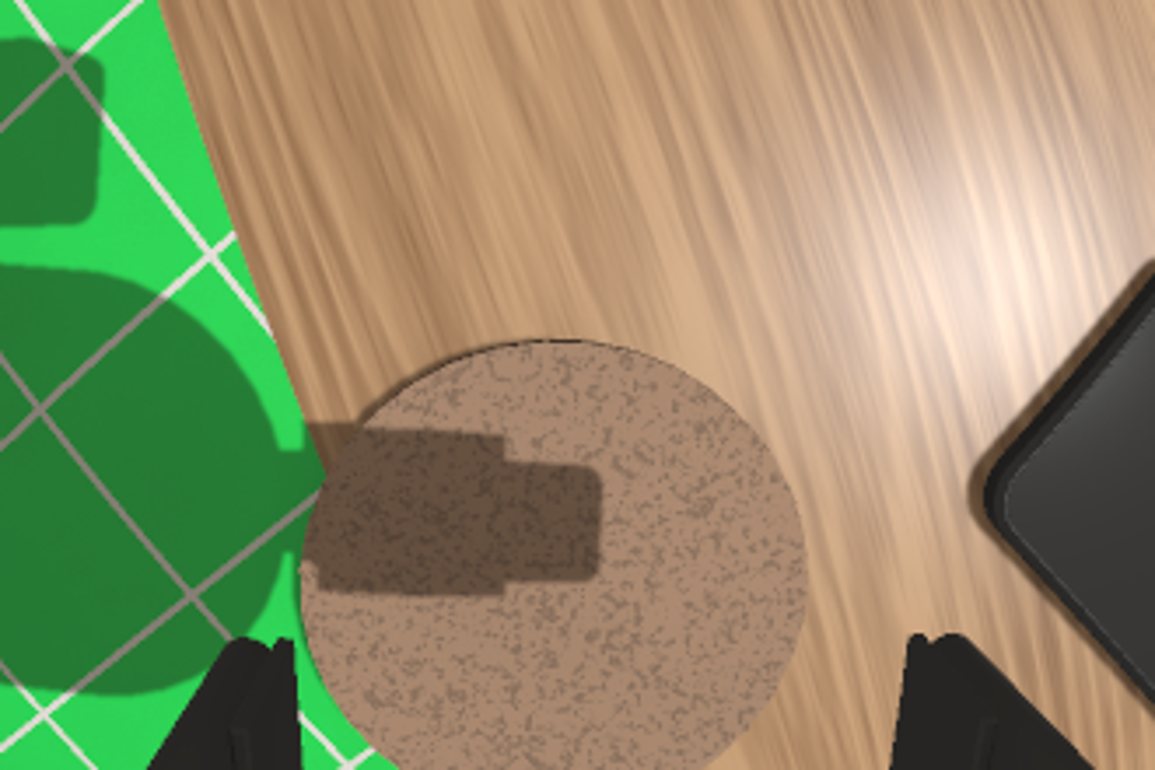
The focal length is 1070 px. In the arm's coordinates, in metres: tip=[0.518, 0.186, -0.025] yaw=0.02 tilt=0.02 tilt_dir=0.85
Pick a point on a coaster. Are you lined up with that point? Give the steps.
Coaster: pixel (554, 579)
Where the gripper would land: (569, 538)
Gap right in the image ≈ -0.003 m
Gap up in the image ≈ -0.008 m
Image right, in the arm's axes = (cos(yaw), sin(yaw)) = (cos(0.02), sin(0.02)) = (1.000, 0.020)
Image up, in the arm's axes = (-sin(yaw), cos(yaw)) = (-0.020, 1.000)
Move = gap right · image right + gap up · image up = -0.003 · (1.000, 0.020) + (-0.008) · (-0.020, 1.000) = (-0.003, -0.008) m
New position = tip + move = (0.518, 0.186) + (-0.003, -0.008) = (0.515, 0.178) m
Length of the move = √((-0.003)² + (-0.008)²) = 0.009 m
Lined up (within 0.02 m)? 0.009 < 0.02, so yes
